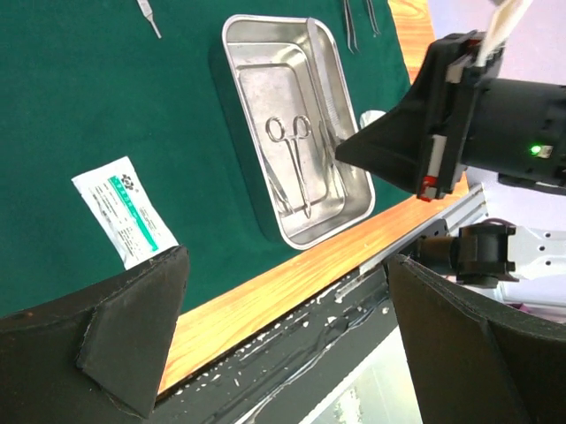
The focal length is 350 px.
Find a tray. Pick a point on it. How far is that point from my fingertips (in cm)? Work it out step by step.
Where the fingertips would meet: at (286, 258), depth ≈ 14.9 cm
Tray: at (268, 50), depth ≈ 39.4 cm
Ahead = object depth − fingertip depth = 39.4 − 14.9 = 24.5 cm
Right of the fingertips ≈ -2.2 cm
Down from the fingertips ≈ -20.7 cm
Total distance = √(ahead² + right² + down²) = √(24.5² + (-2.2)² + (-20.7)²) = 32.1 cm
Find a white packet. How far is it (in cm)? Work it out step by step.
Pixel: (110, 189)
Edge pixels: (101, 225), (147, 198)
Apparent span = √((147 − 101)² + (225 − 198)²) = 53 px
Actual span ≈ 4.3 cm
Distance from the camera = focal length × actual span ÷ apparent span = 350 × 4.3 ÷ 53 = 28.4 cm
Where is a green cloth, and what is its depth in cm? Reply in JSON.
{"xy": [97, 92], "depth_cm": 28.1}
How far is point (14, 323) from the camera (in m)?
0.063
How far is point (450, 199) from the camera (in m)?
0.671
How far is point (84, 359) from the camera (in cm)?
7.5
